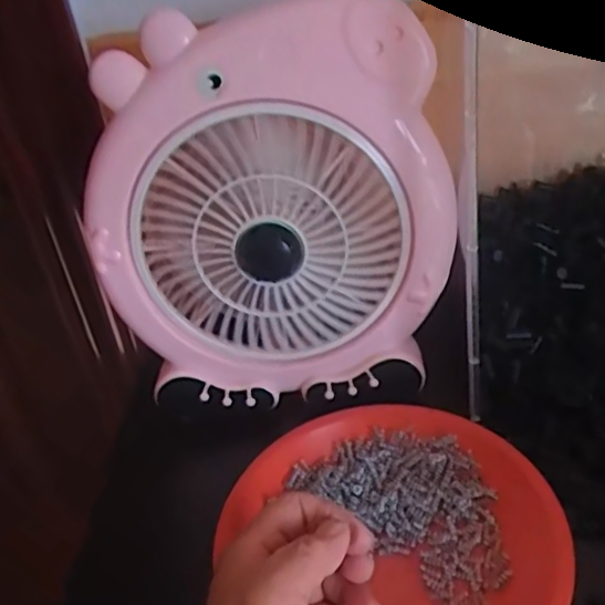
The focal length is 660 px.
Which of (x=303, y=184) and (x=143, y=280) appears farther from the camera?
(x=143, y=280)

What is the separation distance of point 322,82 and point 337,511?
0.793ft

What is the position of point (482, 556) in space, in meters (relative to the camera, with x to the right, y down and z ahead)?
(0.104, 0.147, 0.385)

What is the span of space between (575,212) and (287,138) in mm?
242

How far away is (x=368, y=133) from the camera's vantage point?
0.403 metres

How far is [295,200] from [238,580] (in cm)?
22.9

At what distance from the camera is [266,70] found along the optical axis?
1.270 ft

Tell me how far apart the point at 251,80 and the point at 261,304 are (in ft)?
0.494

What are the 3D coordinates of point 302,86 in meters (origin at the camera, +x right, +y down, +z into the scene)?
(0.000, -0.129, 0.392)

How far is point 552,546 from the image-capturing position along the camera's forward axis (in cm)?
36.5

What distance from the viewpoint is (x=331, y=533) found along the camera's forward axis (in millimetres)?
300

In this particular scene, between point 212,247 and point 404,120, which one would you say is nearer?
point 404,120

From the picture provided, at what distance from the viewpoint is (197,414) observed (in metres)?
0.490

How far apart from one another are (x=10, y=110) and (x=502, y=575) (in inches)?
17.97

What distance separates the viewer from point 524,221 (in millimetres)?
506

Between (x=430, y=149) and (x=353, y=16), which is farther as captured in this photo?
(x=430, y=149)

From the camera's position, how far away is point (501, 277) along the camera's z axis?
1.588 feet

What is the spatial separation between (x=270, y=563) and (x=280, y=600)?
0.021 meters

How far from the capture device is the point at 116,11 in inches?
18.43

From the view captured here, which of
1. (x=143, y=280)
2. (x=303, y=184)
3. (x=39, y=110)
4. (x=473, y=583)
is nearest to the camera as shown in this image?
(x=473, y=583)

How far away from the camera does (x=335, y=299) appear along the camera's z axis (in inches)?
18.24

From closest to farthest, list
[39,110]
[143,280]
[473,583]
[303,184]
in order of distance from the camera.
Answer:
[473,583] < [303,184] < [143,280] < [39,110]

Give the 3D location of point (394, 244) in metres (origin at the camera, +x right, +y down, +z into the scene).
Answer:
(0.062, -0.039, 0.442)
